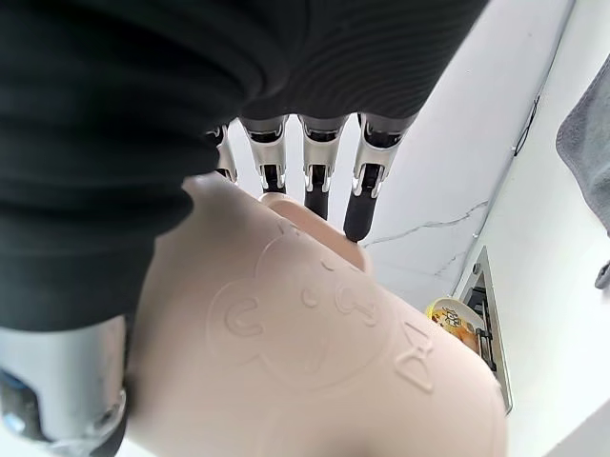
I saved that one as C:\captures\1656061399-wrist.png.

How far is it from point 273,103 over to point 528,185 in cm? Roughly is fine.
62 centimetres
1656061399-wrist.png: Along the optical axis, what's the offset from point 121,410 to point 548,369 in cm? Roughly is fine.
25 centimetres
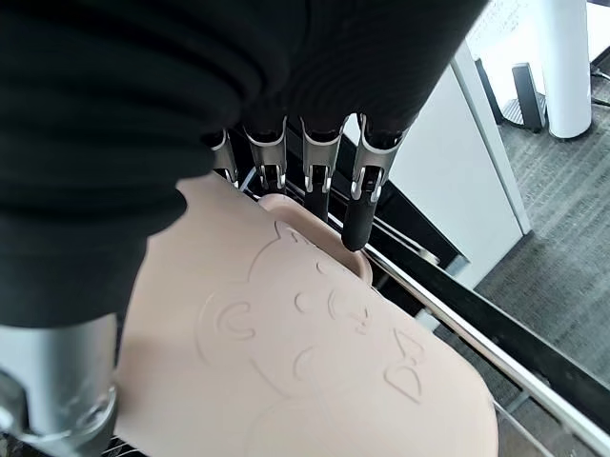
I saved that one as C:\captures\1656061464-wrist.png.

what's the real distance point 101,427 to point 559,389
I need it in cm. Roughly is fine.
18 centimetres
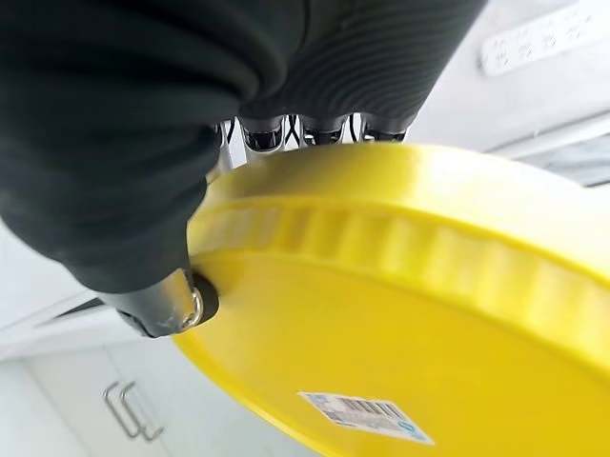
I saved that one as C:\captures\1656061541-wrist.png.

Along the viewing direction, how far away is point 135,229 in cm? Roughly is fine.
6 centimetres
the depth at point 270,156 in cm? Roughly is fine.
10 centimetres
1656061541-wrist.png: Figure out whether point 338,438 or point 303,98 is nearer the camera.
point 303,98
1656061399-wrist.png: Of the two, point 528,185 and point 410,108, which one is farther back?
point 528,185
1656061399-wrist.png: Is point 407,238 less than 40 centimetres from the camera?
nope
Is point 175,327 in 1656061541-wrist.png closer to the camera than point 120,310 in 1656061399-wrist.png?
nope
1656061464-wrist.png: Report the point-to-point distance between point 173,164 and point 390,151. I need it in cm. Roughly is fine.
9 centimetres
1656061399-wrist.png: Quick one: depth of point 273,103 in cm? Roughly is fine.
8 centimetres
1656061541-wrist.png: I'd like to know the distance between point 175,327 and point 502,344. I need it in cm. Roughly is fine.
10 centimetres
